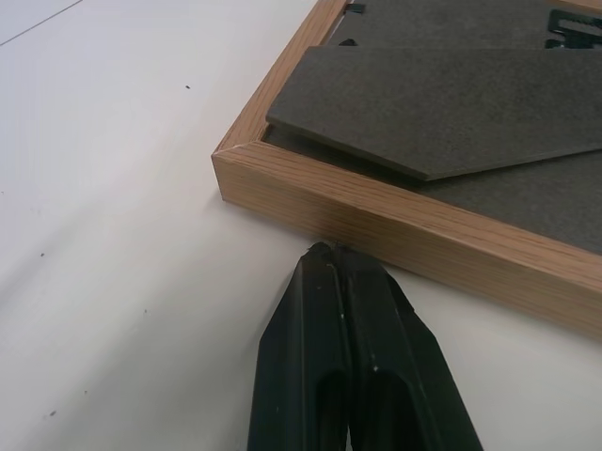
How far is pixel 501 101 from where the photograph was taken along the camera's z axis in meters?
0.100

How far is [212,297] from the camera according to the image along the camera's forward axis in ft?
0.319

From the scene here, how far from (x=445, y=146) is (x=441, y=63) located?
0.033 m

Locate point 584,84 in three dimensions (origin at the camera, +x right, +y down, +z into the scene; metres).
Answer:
(0.082, -0.042, 0.106)

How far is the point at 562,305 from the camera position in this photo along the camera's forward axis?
8.4cm

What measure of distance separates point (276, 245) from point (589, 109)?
0.094 meters

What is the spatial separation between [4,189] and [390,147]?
11.7cm

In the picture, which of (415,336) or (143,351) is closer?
(415,336)

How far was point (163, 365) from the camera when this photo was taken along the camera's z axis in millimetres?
88

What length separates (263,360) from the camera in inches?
2.42

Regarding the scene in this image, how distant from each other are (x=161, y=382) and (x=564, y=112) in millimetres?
125

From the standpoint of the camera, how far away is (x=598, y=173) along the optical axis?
0.094m

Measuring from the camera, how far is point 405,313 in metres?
0.068

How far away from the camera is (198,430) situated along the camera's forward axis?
0.267ft

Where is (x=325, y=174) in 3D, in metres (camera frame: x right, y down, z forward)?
(0.006, -0.013, 0.090)

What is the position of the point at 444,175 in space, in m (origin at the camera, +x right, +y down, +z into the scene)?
(0.033, -0.012, 0.086)

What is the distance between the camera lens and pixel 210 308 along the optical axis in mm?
95

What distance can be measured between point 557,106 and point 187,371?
0.390 ft

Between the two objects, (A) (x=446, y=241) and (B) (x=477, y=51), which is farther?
(B) (x=477, y=51)

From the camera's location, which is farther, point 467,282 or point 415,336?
point 467,282

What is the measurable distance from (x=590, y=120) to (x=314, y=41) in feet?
0.270
